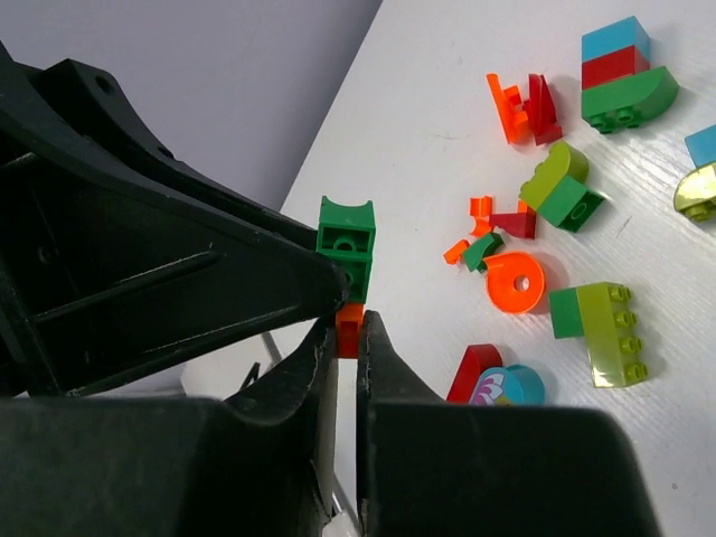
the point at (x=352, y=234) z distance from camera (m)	0.13
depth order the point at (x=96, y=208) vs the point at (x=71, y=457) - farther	point at (x=96, y=208)
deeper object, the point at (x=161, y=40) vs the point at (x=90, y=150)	point at (x=161, y=40)
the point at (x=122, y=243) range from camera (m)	0.12
